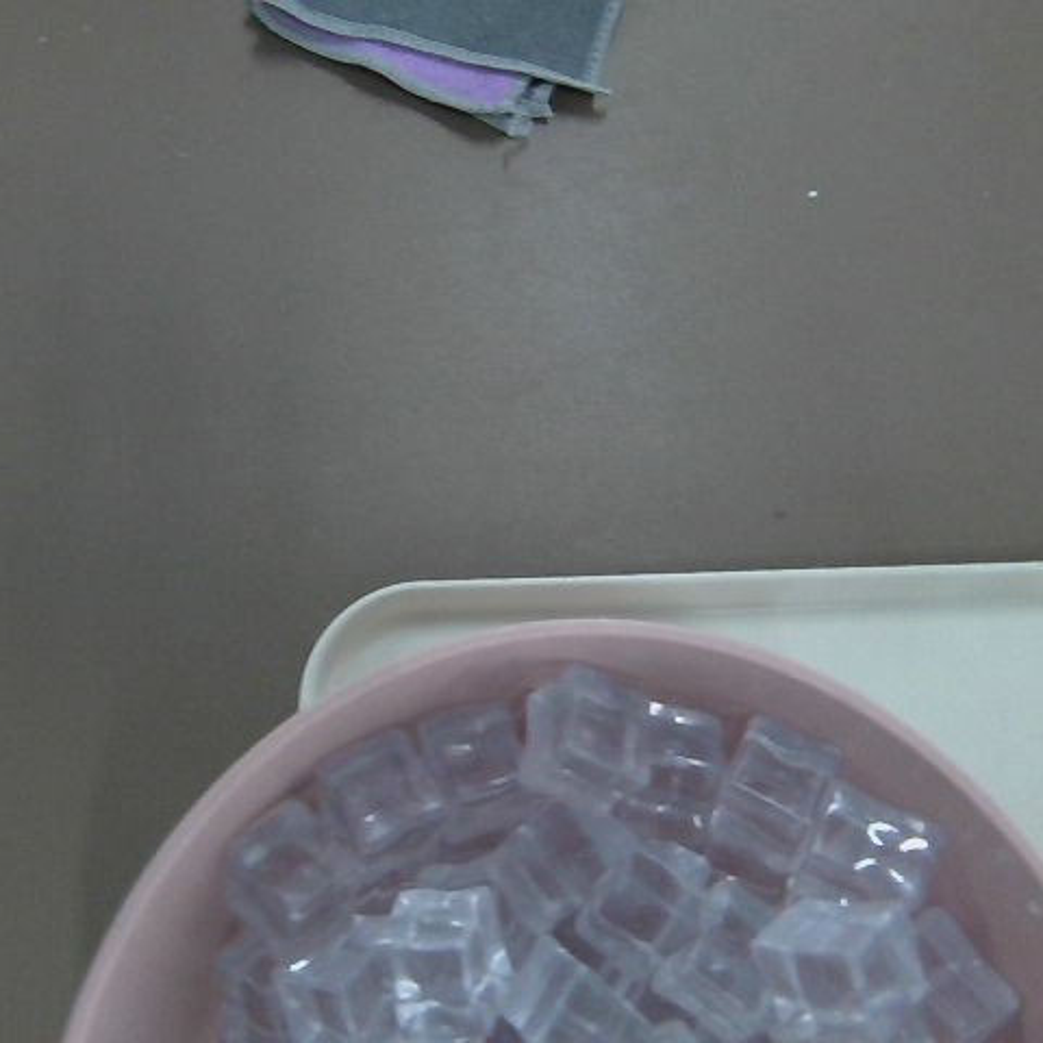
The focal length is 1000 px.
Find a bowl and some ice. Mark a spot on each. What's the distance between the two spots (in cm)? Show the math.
Bowl: pixel (151, 989), depth: about 20.0 cm
Ice: pixel (874, 848), depth: about 20.9 cm
Difference across the image: about 15.0 cm
Depth difference = 20.9 - 20.0 = 0.9 cm
Distance = sqrt(difference across the image^2 + depth difference^2) = sqrt(15.0^2 + 0.9^2) = 15.0 cm
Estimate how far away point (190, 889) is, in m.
0.203
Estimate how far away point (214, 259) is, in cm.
34.9
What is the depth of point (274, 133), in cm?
36.7
